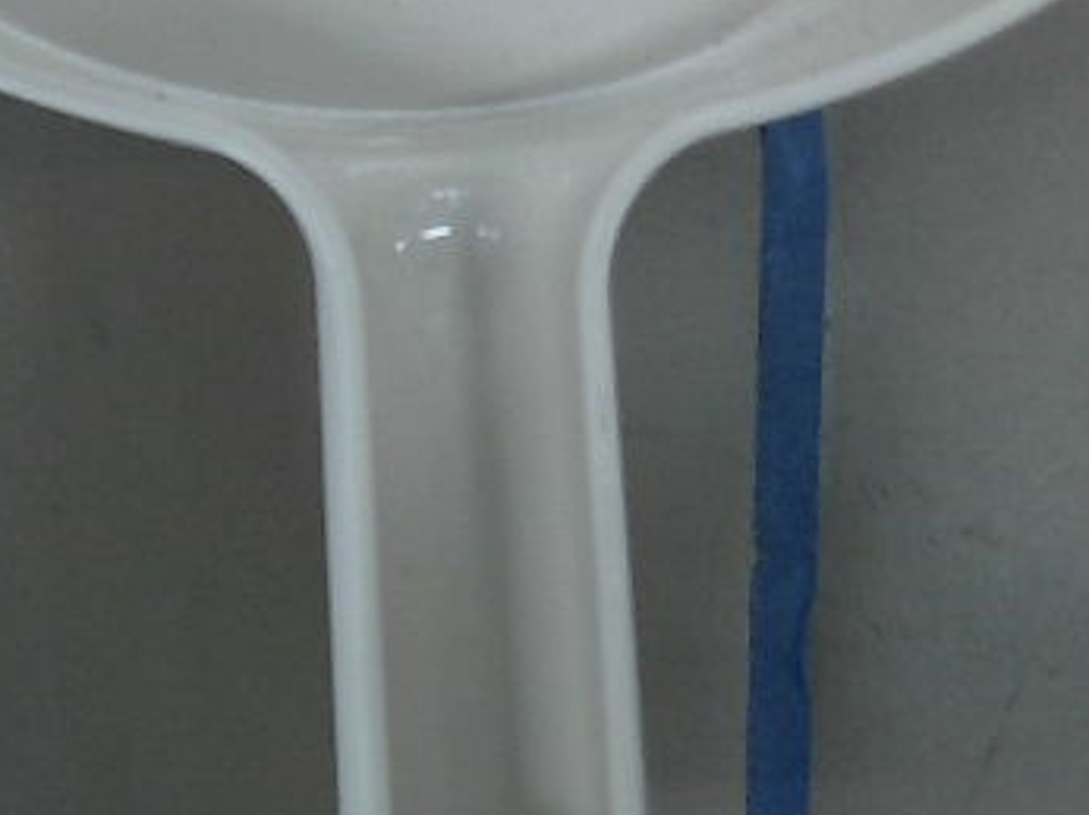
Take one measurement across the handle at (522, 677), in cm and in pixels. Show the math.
Physical span ≈ 2.9 cm
Edge pixels: (336, 680), (632, 676)
Apparent span = √((632 − 336)² + (680 − 676)²) = 296 px
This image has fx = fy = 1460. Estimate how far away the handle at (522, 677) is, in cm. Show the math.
Distance from the camera = focal length × physical span / apparent span = 1460 × 2.9 / 296 = 14.3 cm
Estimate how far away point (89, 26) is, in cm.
19.7
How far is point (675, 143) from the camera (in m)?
0.156
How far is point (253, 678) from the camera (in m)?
0.221
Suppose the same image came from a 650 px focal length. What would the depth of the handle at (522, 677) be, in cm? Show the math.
Distance from the camera = focal length × physical span / apparent span = 650 × 2.9 / 296 = 6.4 cm
